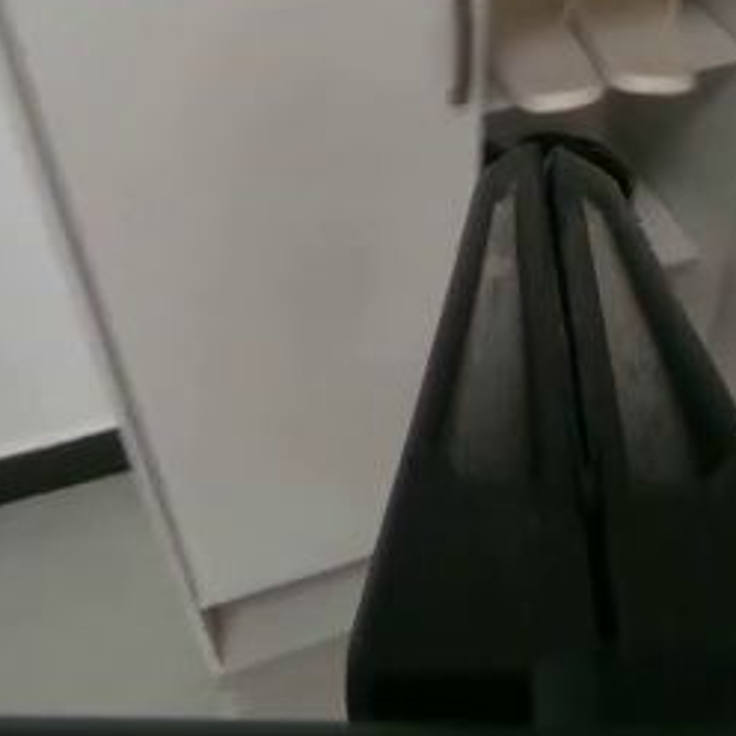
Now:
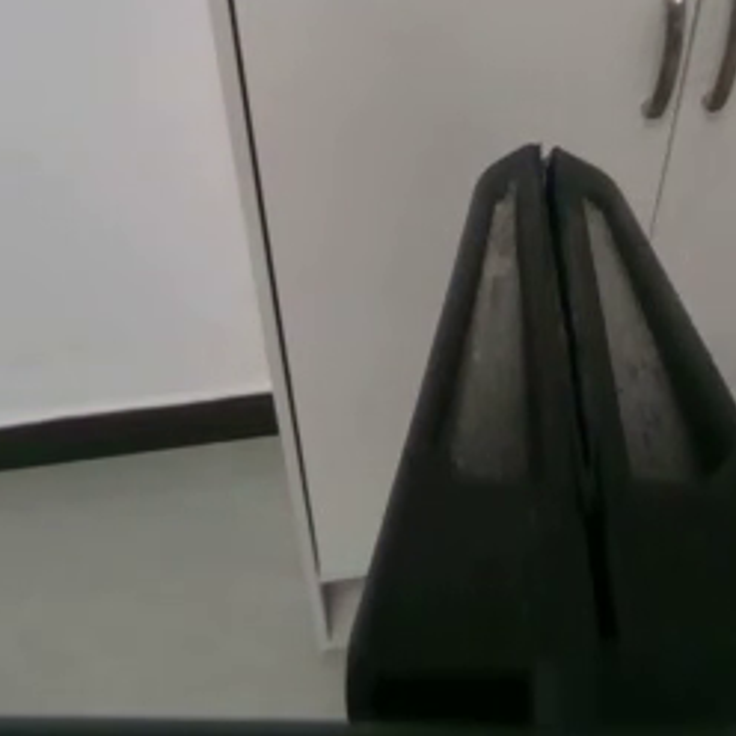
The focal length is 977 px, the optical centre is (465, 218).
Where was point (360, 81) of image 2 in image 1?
[156, 97]
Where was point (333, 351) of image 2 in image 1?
[175, 372]
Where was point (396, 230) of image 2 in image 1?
[219, 242]
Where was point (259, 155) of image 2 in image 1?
[61, 182]
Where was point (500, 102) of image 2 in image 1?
[305, 104]
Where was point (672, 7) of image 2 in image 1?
out of view
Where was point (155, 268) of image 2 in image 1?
out of view
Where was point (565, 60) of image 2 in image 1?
[364, 56]
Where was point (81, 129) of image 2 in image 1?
out of view
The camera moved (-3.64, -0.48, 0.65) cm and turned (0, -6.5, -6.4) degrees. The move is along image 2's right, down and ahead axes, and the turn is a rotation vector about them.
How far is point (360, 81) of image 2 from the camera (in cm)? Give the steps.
In image 1: (156, 97)
Lens distortion: small
Corrected for the turn = (156, 97) rotated by (0, 6.5, 6.4) degrees = (289, 74)
Parallax in x = 289 − 360 = -71 px
Pixels from centre = 289 − 465 = -176 px
Depth = (focal length × move right − pixels from centre × move ahead) / parallax = (977 × (-3.64) − (-176) × 0.65) / (-71) = (-3556.28 − (-114.4)) / (-71) = -3441.88 / (-71) = 48.5 cm
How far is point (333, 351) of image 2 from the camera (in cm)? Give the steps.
In image 1: (175, 372)
Lens distortion: small
Corrected for the turn = (175, 372) rotated by (0, 6.5, 6.4) degrees = (277, 341)
Parallax in x = 277 − 333 = -56 px
Pixels from centre = 277 − 465 = -188 px
Depth = (focal length × move right − pixels from centre × move ahead) / parallax = (977 × (-3.64) − (-188) × 0.65) / (-56) = (-3556.28 − (-122.2)) / (-56) = -3434.08 / (-56) = 61.3 cm
